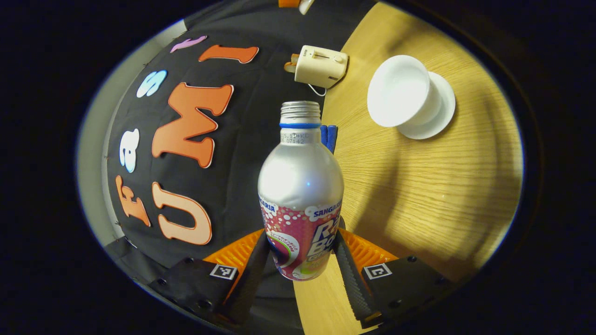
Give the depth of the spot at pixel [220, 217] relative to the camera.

0.436 m

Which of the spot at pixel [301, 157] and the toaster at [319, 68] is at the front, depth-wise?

the spot at pixel [301, 157]

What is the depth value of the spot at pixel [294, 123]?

0.084 m

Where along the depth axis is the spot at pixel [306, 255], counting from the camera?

0.098 m

